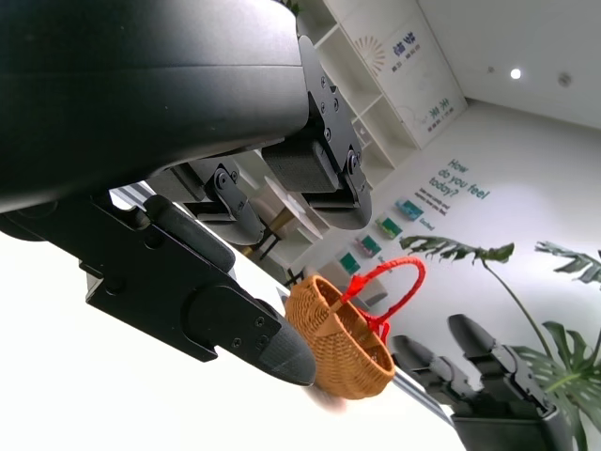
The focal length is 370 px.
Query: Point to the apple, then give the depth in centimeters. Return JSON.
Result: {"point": null, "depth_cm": null}
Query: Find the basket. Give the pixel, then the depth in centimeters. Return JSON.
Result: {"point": [338, 338], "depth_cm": 47.0}
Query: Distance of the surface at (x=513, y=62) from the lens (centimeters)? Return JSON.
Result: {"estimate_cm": 317.7}
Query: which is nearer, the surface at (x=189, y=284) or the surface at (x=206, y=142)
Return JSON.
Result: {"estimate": "surface at (x=206, y=142)"}
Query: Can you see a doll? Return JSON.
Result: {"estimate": false}
